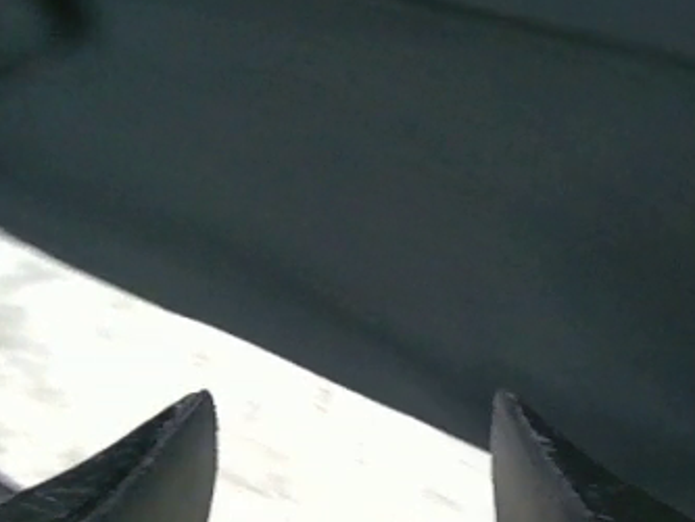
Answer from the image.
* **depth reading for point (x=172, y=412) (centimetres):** 13.4
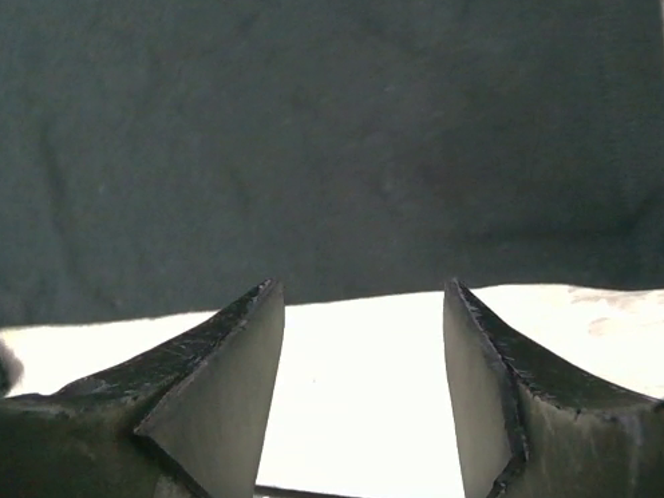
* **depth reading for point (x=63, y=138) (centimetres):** 26.1
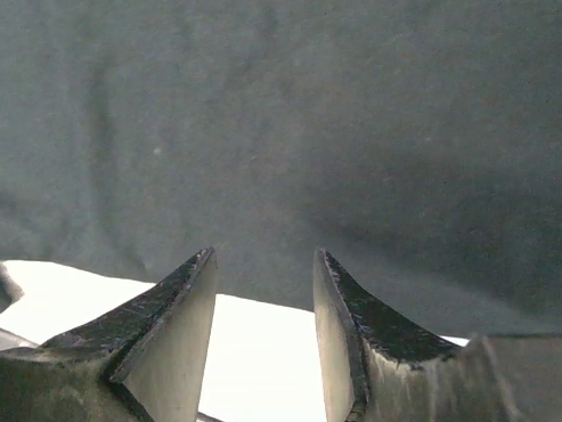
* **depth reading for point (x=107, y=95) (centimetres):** 18.4
